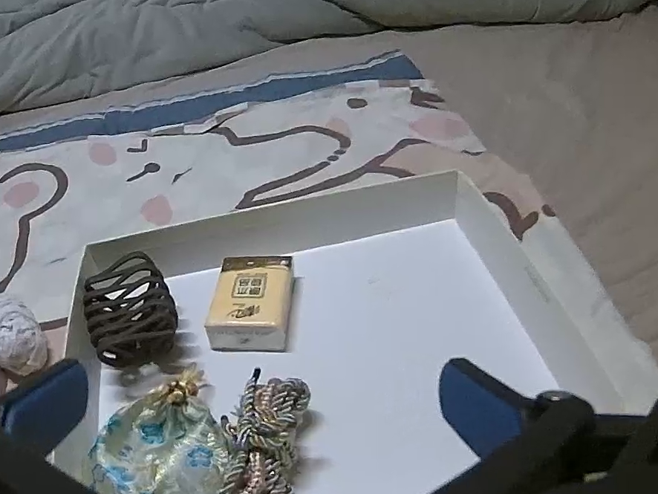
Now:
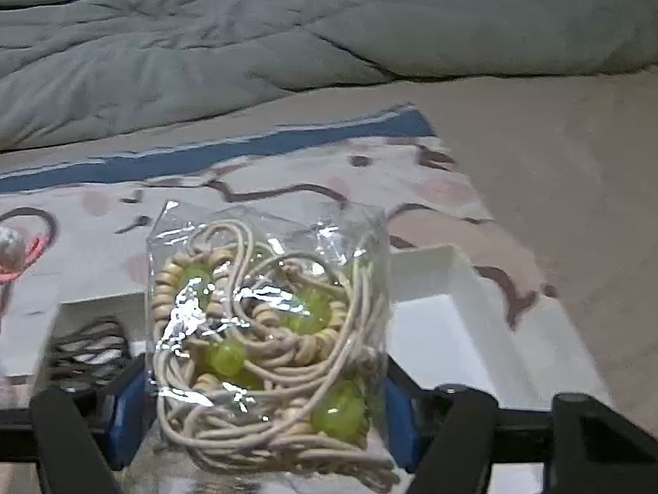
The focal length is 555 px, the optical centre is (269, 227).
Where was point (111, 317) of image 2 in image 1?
[139, 253]
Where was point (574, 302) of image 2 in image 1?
[572, 223]
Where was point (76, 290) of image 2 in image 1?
[96, 234]
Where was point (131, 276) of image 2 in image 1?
[148, 218]
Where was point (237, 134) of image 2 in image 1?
[232, 84]
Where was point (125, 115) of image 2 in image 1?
[119, 72]
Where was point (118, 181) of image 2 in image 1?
[122, 133]
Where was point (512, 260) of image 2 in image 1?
[512, 185]
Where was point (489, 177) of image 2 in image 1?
[479, 115]
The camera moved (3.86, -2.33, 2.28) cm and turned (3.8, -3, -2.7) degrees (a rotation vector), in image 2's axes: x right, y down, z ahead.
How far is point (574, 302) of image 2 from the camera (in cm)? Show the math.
Match in image 1: (572, 223)
Lens distortion: too large to triangulate
Depth ~ 42.2 cm
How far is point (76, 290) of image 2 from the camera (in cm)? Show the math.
Match in image 1: (96, 234)
Lens distortion: too large to triangulate
Depth ~ 48.3 cm
